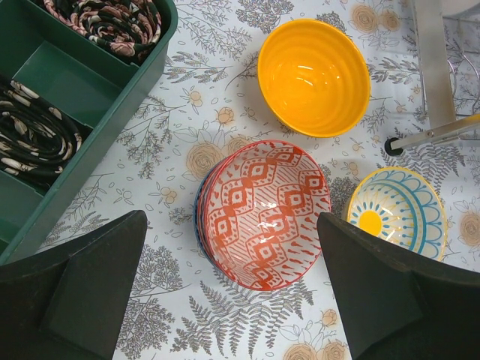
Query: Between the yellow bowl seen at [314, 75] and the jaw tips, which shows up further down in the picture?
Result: the jaw tips
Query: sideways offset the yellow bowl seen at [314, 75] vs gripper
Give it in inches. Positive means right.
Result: 3.6
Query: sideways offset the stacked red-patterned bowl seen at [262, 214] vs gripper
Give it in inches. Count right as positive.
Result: 1.1
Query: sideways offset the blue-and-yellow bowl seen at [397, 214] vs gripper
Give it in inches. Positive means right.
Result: 7.6
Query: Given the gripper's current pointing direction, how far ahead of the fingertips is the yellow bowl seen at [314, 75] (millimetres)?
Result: 226
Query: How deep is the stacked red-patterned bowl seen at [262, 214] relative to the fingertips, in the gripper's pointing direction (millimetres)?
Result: 74
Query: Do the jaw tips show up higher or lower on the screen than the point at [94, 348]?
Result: higher
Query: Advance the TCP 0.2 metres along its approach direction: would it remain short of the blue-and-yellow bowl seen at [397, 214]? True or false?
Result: false
